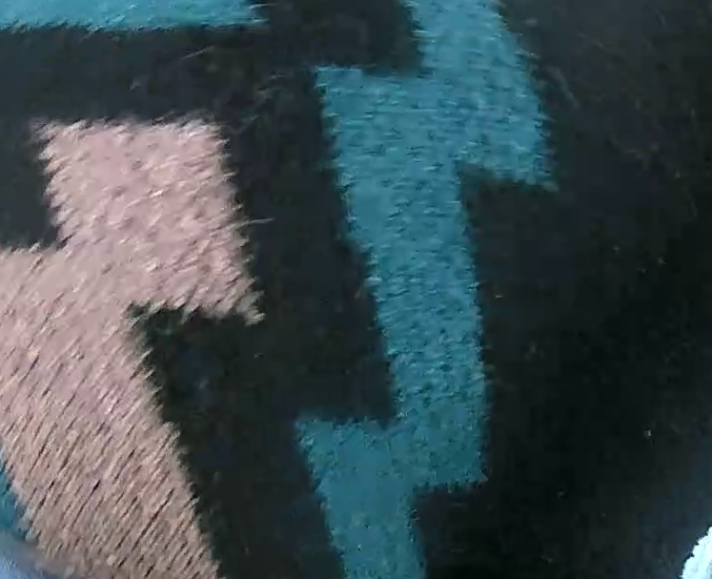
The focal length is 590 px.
Would you say the spot at pixel x=251, y=481 lies more than 20 centimeters from where the camera is?
Answer: No
What's the depth to the spot at pixel x=47, y=312 in centimeters?
Answer: The distance between the lens and the spot at pixel x=47, y=312 is 12.0 centimeters.
Say the depth of the spot at pixel x=198, y=0. In centimeters, please.
Answer: The distance between the lens and the spot at pixel x=198, y=0 is 13.6 centimeters.
what's the real distance the spot at pixel x=47, y=312 to the spot at pixel x=149, y=101
In centimeters, please.
Answer: The straight-line distance between the spot at pixel x=47, y=312 and the spot at pixel x=149, y=101 is 5.2 centimeters.
Camera distance of the spot at pixel x=265, y=130 in centimeters?
Answer: Along the camera's viewing axis, the spot at pixel x=265, y=130 is 13.2 centimeters out.
Camera distance of the spot at pixel x=149, y=101 in centimeters?
Answer: The distance from the camera to the spot at pixel x=149, y=101 is 12.9 centimeters.
